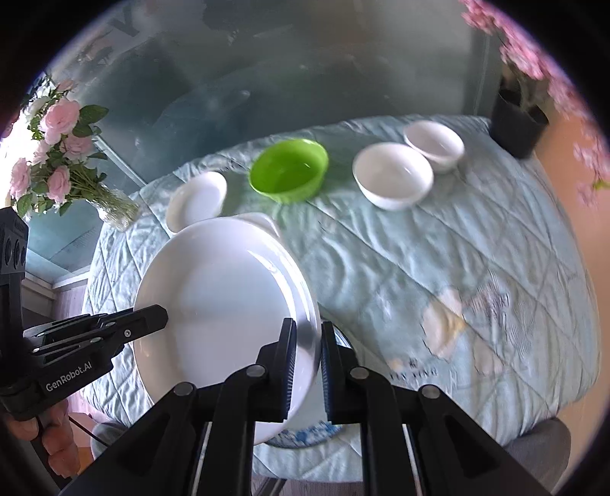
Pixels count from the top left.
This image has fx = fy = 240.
<question>Depth to the spot at pixel (439, 276), please. Round it. Spell it out.</question>
<answer>Twenty-seven centimetres</answer>
<question>quick q: the spot at pixel (273, 86) under 20 centimetres from the cam?</question>
<answer>No</answer>
<question>How far does the camera sit from the spot at pixel (357, 240)? Round it. Spell it out.</question>
<answer>Thirty-one centimetres</answer>
<question>The spot at pixel (345, 128): more than 20 centimetres from the lens or not?</question>
<answer>Yes</answer>
<question>Depth order question: does the spot at pixel (215, 330) come after the spot at pixel (266, 349) going away from the camera?</question>
<answer>Yes</answer>
<question>What depth does the camera see the spot at pixel (168, 294) at? Round it. Spell it out.</question>
<answer>Sixteen centimetres</answer>
